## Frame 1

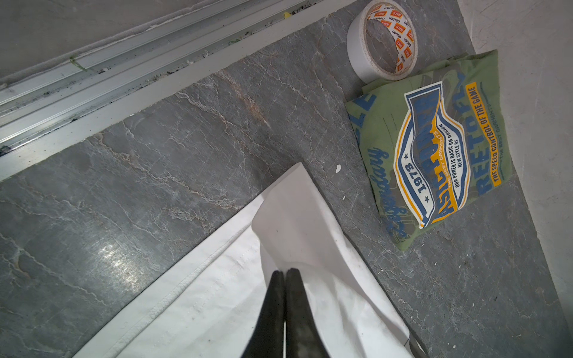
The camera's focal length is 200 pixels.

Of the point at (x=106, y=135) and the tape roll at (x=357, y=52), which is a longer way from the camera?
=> The tape roll at (x=357, y=52)
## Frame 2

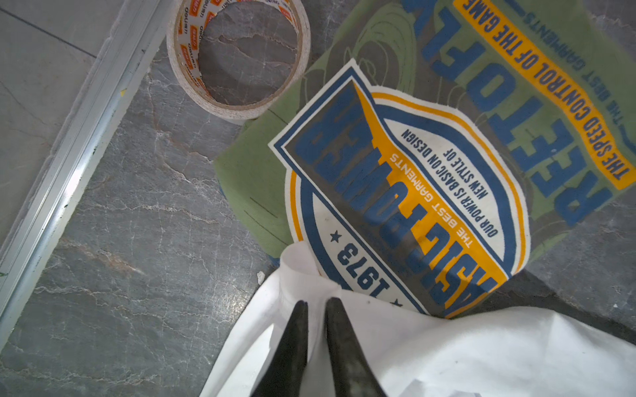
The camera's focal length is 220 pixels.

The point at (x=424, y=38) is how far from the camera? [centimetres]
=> 12.8 cm
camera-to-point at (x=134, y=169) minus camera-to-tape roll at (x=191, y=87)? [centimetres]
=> 2.8 cm
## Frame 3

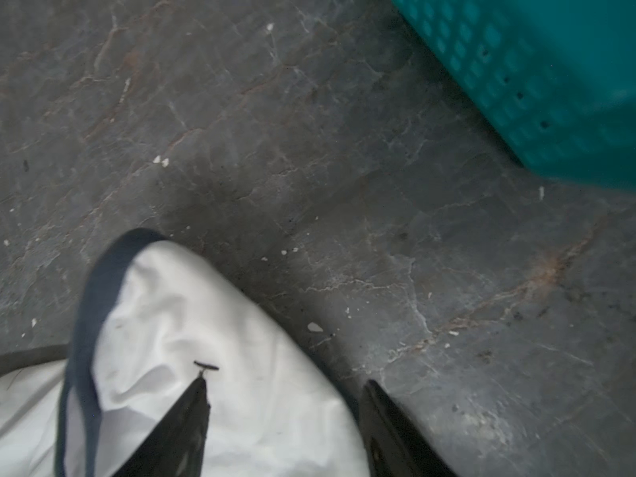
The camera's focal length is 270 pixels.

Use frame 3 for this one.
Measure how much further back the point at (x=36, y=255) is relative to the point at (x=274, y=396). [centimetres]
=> 3.9 cm
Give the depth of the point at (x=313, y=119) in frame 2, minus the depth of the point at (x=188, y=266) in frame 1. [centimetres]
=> -6.2 cm
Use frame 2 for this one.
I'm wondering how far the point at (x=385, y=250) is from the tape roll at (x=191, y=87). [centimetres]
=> 15.4 cm
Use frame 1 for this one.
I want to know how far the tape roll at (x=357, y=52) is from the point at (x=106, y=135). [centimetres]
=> 26.1 cm
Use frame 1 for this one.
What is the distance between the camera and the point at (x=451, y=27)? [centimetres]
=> 31.5 cm
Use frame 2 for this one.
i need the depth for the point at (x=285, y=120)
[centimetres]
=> 12.2 cm
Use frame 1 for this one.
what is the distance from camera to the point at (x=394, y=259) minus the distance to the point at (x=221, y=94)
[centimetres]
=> 7.4 cm
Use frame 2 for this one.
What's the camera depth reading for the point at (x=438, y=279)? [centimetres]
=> 13.2 cm
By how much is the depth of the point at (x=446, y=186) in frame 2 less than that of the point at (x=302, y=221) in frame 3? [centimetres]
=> 3.2 cm
